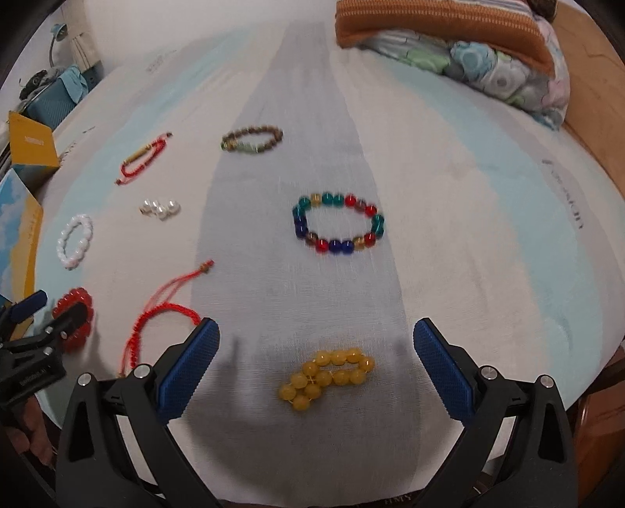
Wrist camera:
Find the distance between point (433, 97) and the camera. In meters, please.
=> approx. 0.347 m
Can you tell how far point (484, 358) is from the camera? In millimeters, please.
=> approx. 133 mm
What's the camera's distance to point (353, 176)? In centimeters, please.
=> approx. 21.1 cm
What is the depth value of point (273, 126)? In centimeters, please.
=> approx. 23.8 cm
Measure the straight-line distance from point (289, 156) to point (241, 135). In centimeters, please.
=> approx. 7.2 cm
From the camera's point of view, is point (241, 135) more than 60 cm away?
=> no
